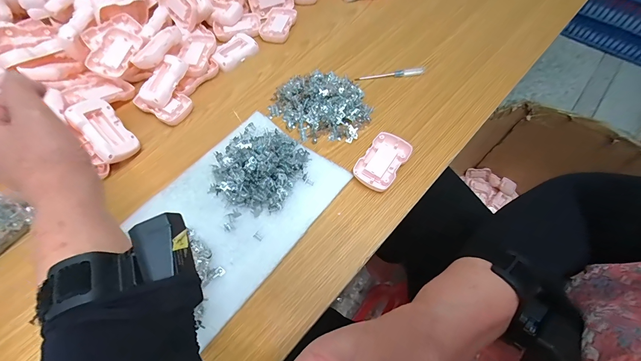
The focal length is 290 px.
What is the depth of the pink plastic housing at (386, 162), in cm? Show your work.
Edge pixels: (399, 137), (366, 186)
Actual size across the line of sight ~ 8.3 cm
Size in the image = sqrt((399 - 366)**2 + (186 - 137)**2) = 59 px
Depth = focal length * actual size / size in the image = 290 * 8.3 / 59 = 40.8 cm
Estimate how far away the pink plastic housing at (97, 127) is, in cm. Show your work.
Edge pixels: (79, 101), (125, 159)
Actual size across the line of sight ~ 10.0 cm
Size in the image = sqrt((125 - 79)**2 + (159 - 101)**2) = 74 px
Depth = focal length * actual size / size in the image = 290 * 10.0 / 74 = 39.2 cm
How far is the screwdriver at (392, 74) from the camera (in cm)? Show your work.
Edge pixels: (354, 79), (424, 70)
Actual size across the line of sight ~ 12.1 cm
Size in the image = sqrt((424 - 354)**2 + (79 - 70)**2) = 71 px
Depth = focal length * actual size / size in the image = 290 * 12.1 / 71 = 49.4 cm
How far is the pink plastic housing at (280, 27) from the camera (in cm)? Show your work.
Edge pixels: (285, 8), (269, 42)
Actual size across the line of sight ~ 7.3 cm
Size in the image = sqrt((285 - 269)**2 + (42 - 8)**2) = 38 px
Depth = focal length * actual size / size in the image = 290 * 7.3 / 38 = 55.7 cm
